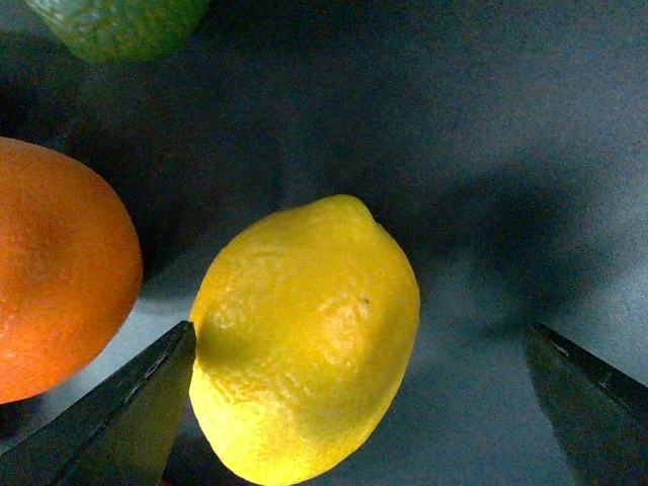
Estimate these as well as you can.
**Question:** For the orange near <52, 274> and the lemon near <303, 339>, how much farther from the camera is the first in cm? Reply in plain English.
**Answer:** Approximately 2.7cm.

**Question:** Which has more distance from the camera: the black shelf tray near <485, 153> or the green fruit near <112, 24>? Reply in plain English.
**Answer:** The black shelf tray is further.

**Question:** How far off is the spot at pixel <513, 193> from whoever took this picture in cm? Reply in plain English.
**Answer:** The camera is 12.9cm from the spot at pixel <513, 193>.

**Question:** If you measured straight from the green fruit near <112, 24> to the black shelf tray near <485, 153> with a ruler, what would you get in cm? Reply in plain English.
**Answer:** ~11.6cm

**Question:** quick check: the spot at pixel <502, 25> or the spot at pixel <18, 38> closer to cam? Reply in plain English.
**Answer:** The spot at pixel <502, 25>, by the look of it.

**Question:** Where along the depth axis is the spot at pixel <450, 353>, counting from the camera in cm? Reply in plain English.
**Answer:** 14.8cm, roughly.

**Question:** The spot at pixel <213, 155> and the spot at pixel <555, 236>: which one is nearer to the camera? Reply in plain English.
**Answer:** The spot at pixel <555, 236> sits closer.

